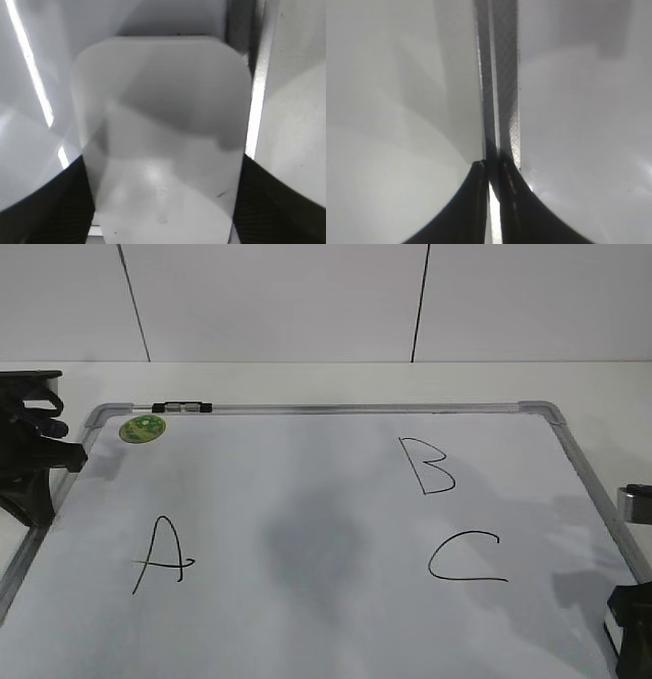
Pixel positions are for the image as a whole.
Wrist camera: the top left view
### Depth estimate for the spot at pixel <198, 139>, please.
Looks like 9.1 cm.

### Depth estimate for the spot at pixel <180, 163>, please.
Looks like 9.6 cm.

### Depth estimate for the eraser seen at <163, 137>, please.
Looks like 9.2 cm.

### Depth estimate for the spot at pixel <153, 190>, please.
Looks like 10.2 cm.

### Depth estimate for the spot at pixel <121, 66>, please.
Looks like 8.4 cm.

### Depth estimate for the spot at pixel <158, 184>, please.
Looks like 10.0 cm.

